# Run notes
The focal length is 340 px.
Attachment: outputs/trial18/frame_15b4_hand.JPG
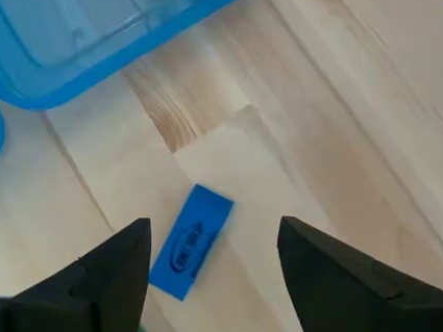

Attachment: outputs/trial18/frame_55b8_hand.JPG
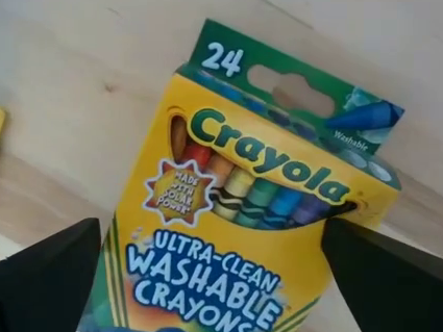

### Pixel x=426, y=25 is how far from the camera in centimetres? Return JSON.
{"estimate_cm": 11}

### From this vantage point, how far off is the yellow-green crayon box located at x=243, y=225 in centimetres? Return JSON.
{"estimate_cm": 10}

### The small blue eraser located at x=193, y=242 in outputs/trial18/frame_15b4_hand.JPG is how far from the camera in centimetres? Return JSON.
{"estimate_cm": 15}

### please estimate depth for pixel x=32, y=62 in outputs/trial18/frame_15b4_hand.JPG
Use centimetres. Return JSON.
{"estimate_cm": 16}

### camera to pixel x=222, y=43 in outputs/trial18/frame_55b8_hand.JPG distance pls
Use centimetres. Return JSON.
{"estimate_cm": 12}

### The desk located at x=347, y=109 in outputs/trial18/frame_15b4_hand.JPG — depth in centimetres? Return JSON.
{"estimate_cm": 16}

